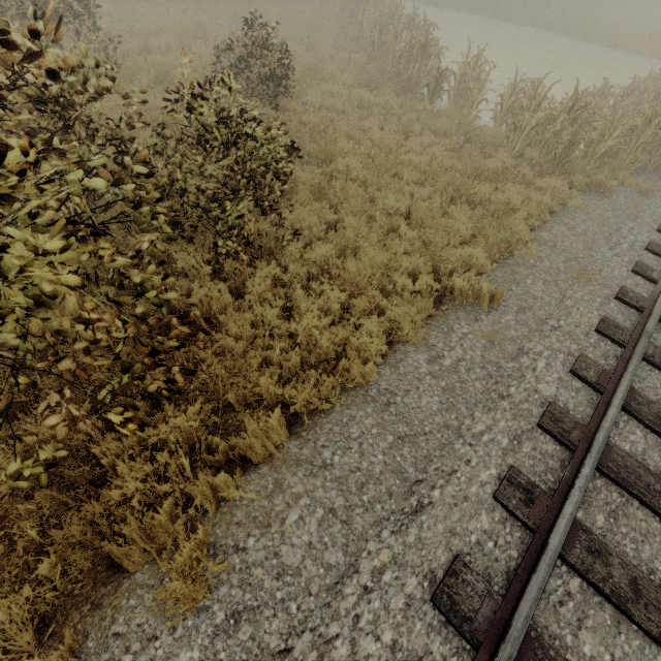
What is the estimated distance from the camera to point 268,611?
246 cm

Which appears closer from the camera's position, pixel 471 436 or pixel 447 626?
pixel 447 626

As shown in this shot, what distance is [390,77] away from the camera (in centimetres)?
1232

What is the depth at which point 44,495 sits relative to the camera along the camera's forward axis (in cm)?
293

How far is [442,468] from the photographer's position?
3.24 m

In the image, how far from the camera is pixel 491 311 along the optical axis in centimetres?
486

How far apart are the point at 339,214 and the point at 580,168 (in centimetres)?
710

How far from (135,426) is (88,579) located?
4.39 feet

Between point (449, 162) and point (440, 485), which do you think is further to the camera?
point (449, 162)

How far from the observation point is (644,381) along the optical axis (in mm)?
4145

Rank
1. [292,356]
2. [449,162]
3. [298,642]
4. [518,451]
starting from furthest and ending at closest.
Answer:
1. [449,162]
2. [292,356]
3. [518,451]
4. [298,642]

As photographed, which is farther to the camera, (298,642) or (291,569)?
(291,569)

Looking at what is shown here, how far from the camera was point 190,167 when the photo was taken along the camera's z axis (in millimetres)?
4094

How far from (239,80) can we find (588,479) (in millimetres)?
10521

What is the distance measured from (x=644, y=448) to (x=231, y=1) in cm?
2521

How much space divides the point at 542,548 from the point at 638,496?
1363mm

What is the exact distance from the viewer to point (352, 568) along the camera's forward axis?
2.67m

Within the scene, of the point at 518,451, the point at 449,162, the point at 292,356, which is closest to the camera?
the point at 518,451

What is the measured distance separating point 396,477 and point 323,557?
94 cm

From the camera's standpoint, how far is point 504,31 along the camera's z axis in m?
29.5

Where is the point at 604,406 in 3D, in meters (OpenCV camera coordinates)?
(3.09, 0.86, 3.73)

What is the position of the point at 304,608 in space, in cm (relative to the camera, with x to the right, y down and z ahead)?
(-20, 210, 250)

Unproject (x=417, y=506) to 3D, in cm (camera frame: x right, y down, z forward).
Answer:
(79, 159, 298)
